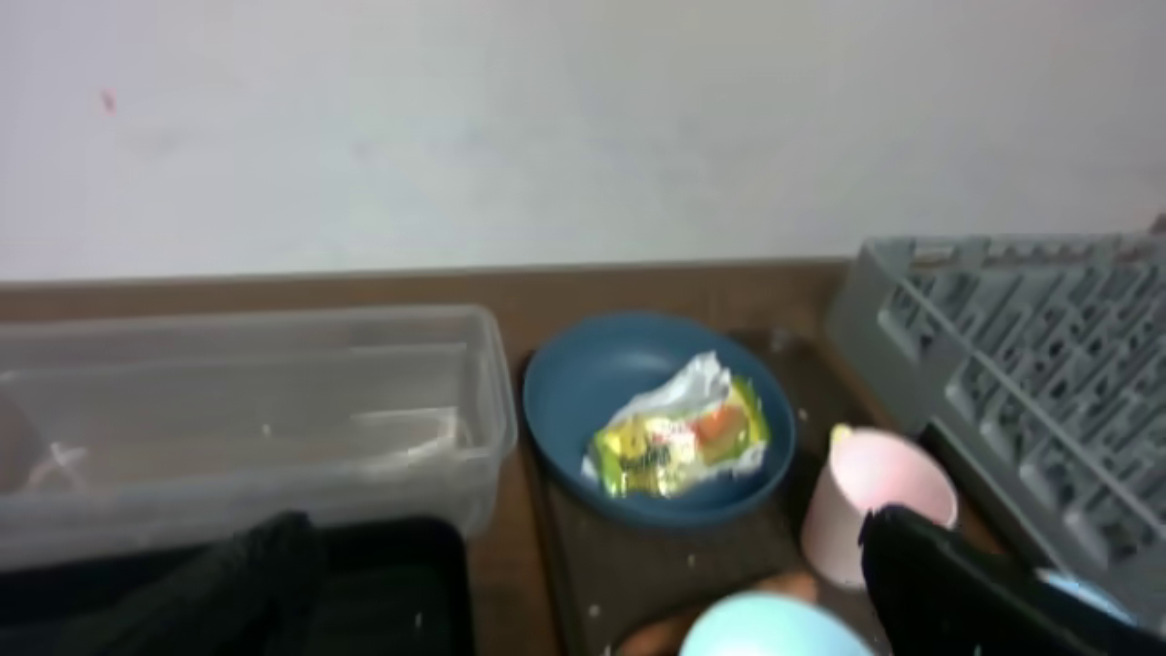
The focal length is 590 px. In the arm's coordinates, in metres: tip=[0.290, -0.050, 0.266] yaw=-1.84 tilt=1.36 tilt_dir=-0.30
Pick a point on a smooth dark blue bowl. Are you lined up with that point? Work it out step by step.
Smooth dark blue bowl: at (622, 352)
Going straight down, the gripper lands: below the picture
Offset right in the picture ≈ 0.066 m
Offset up in the picture ≈ 0.336 m
Picture right, in the arm's axes = (cos(yaw), sin(yaw)) = (cos(-1.84), sin(-1.84)) = (-0.266, -0.964)
Picture up, in the arm's axes = (-sin(yaw), cos(yaw)) = (0.964, -0.266)
Move = offset right * picture right + offset up * picture up = 0.066 * (-0.266, -0.964) + 0.336 * (0.964, -0.266) = (0.306, -0.153) m
Target = tip + move = (0.290, -0.050) + (0.306, -0.153) = (0.596, -0.203) m
Distance to move = sqrt(0.306^2 + (-0.153)^2) = 0.342 m
Lined up (within 0.02 m)? 0.342 >= 0.02, so no
